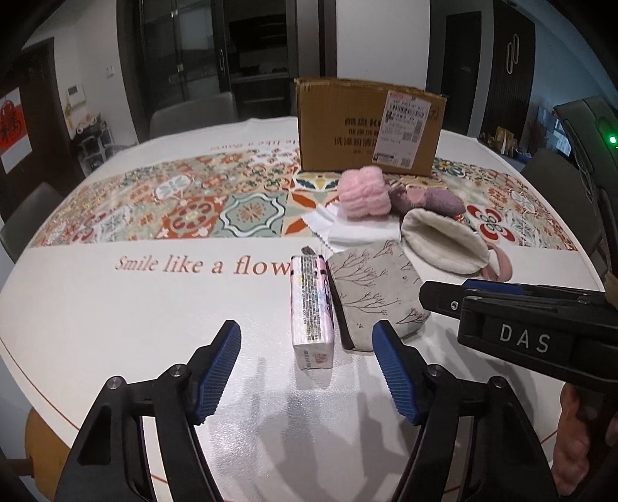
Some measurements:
Query: A robot reported the patterned tile runner near (174, 205) as the more distant object compared with the grey fabric pouch near (377, 294). Was that report accurate?
Result: yes
Query: Suppose a haze effect is added that grows stronger toward the top of the picture; which of the patterned tile runner near (174, 205) or the pink tissue pack near (311, 305) looks hazier?
Result: the patterned tile runner
Query: If this photo were flipped top to bottom, which half would the patterned tile runner near (174, 205) appear in, right or left?
Result: left
Query: In a depth map from this camera where larger values mean farther, would the grey fabric pouch near (377, 294) have a larger value than the patterned tile runner near (174, 205)?
Result: no
